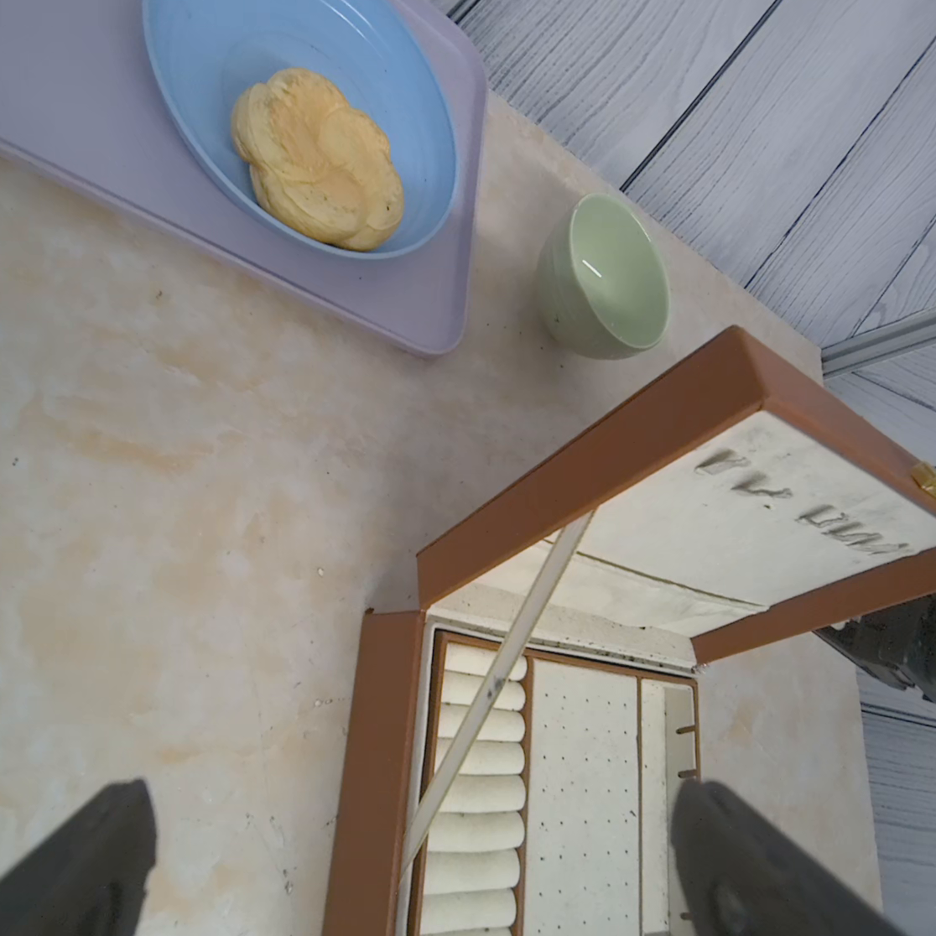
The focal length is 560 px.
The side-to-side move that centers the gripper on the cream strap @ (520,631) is 2 inches to the right.
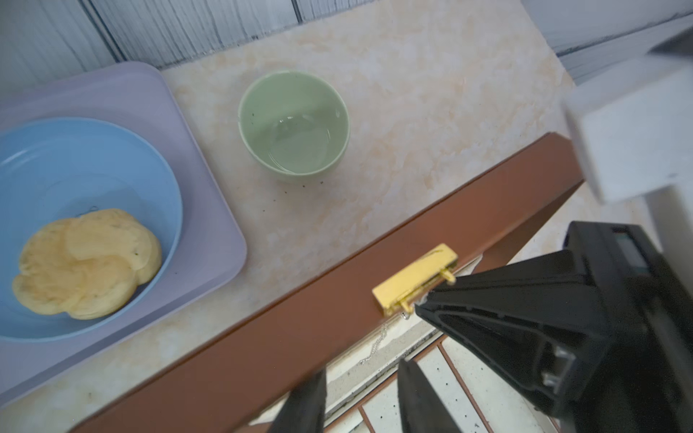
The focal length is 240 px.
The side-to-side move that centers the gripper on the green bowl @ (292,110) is 3 inches to the left.
